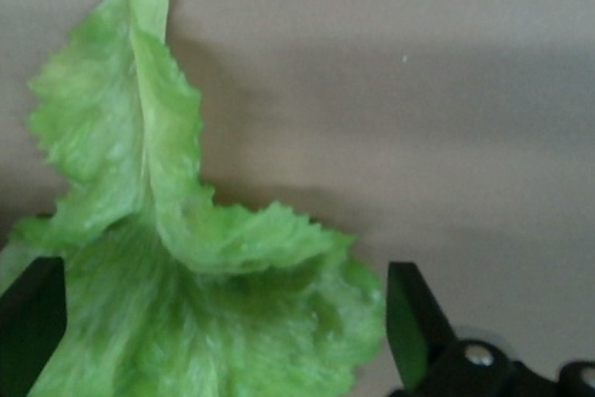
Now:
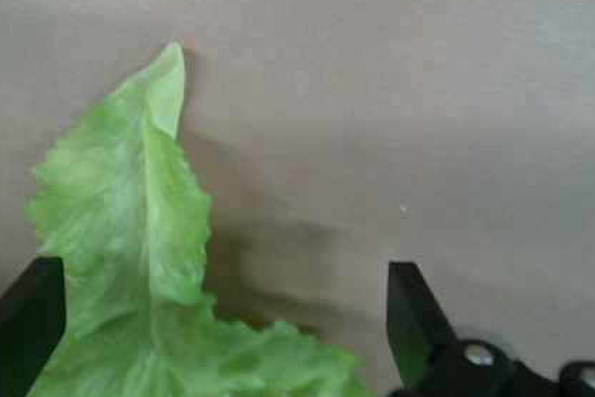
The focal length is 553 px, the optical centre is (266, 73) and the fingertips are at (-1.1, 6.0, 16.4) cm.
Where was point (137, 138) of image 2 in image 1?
[127, 48]
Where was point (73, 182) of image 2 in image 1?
[70, 94]
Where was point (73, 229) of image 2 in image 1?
[75, 139]
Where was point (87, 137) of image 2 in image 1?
[79, 51]
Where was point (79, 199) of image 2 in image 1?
[77, 110]
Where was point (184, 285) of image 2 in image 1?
[182, 178]
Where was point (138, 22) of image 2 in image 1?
out of view
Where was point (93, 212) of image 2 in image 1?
[92, 121]
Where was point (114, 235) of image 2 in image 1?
[114, 142]
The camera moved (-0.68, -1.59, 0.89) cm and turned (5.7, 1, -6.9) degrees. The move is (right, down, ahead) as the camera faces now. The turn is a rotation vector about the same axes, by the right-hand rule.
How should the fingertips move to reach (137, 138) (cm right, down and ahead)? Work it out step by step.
In image 1: (127, 48)
Lens distortion: small
Without the rotation = (127, 48) rotated by (-5.7, -1, 6.9) degrees = (118, 86)
Parallax in y = 86 - 138 = -52 px
Pixels from centre = 86 - 73 = 13 px
Depth = (focal length · move down - pixels from centre · move ahead) / parallax = (553 · (-1.59) - 13 · 0.89) / (-52) = (-879.27 - 11.57) / (-52) = -890.84 / (-52) = 17.1 cm
Right of the camera = (x - centre x) · depth / focal length = (137 - 266) · 17.1 / 553 = -4.0 cm
Down from the camera = (y - centre y) · depth / focal length = (138 - 73) · 17.1 / 553 = 2.0 cm
From the fingertips = (right, down, depth) - fingertips = (-4.0, 2.0, 17.1) - (-1.1, 6.0, 16.4) = (-2.9, -4.0, 0.7) cm
Would closing now pinch that exact spot? no
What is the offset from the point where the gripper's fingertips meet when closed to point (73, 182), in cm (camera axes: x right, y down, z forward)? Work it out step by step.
In image 1: (70, 94)
Lens distortion: small
Without the rotation = (70, 94) rotated by (-5.7, -1, 6.9) degrees = (53, 125)
Parallax in y = 125 - 182 = -57 px
Pixels from centre = 125 - 73 = 52 px
Depth = (focal length · move down - pixels from centre · move ahead) / parallax = (553 · (-1.59) - 52 · 0.89) / (-57) = (-879.27 - 46.28) / (-57) = -925.55 / (-57) = 16.2 cm
Right of the camera = (x - centre x) · depth / focal length = (73 - 266) · 16.2 / 553 = -5.7 cm
Down from the camera = (y - centre y) · depth / focal length = (182 - 73) · 16.2 / 553 = 3.2 cm
From the fingertips = (right, down, depth) - fingertips = (-5.7, 3.2, 16.2) - (-1.1, 6.0, 16.4) = (-4.6, -2.8, -0.2) cm
Would closing now pinch that exact spot? no
